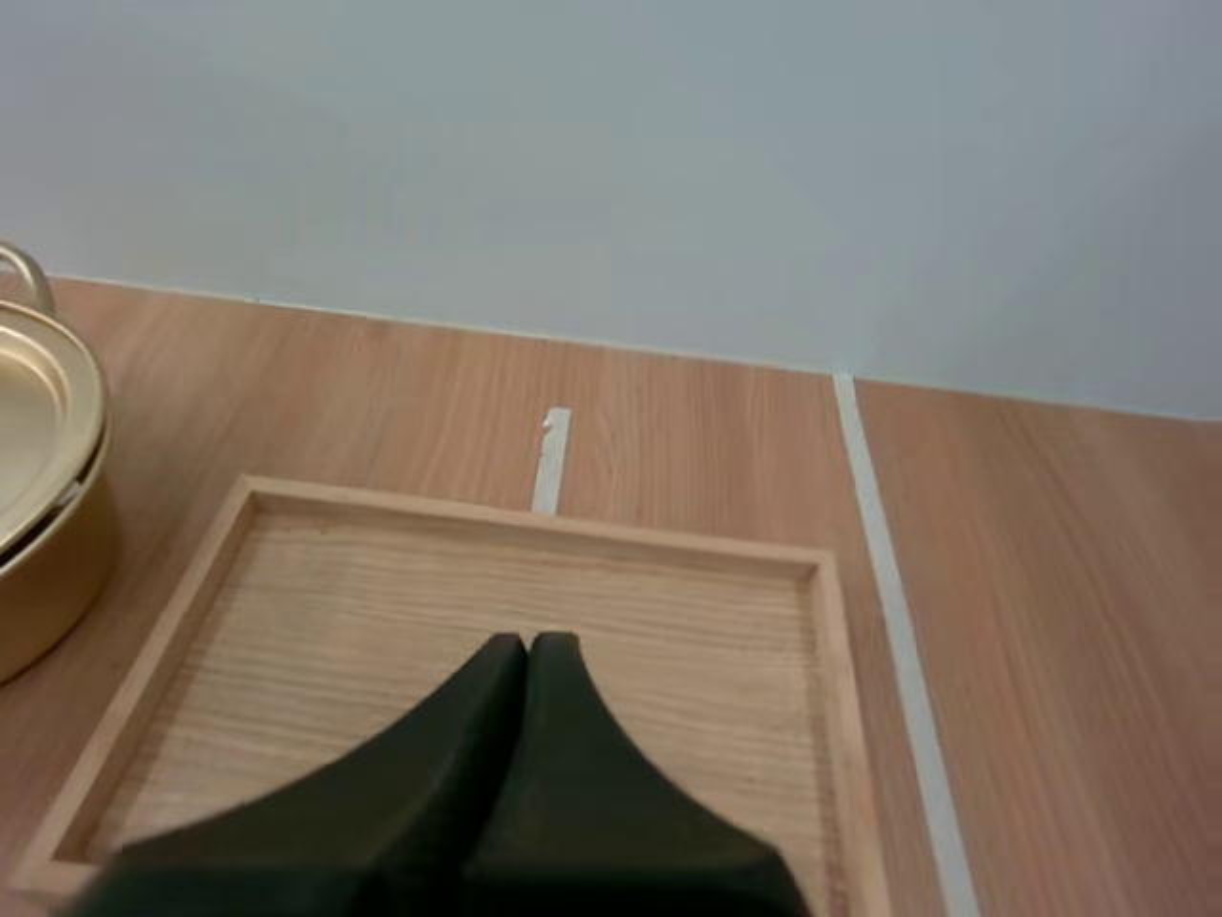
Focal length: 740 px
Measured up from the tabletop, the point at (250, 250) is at 3.4 cm.
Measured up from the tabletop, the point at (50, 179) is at 6.3 cm.
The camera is 28.0 cm above the tabletop.
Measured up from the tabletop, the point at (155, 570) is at 0.0 cm.
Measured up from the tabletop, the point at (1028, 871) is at 0.0 cm.
